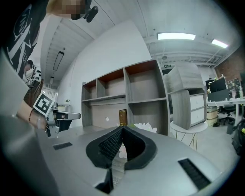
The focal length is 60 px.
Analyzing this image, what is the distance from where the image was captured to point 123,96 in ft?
1.601

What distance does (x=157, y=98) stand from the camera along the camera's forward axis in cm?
32.3

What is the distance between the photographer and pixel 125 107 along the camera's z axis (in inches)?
21.24

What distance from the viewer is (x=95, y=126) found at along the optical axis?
0.653 m

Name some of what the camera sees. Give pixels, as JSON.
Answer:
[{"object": "flowers", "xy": [145, 127]}]

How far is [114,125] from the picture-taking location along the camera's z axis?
0.569 metres

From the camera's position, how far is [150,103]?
0.457m

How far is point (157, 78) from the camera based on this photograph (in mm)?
442

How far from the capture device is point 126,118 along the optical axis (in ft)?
1.256
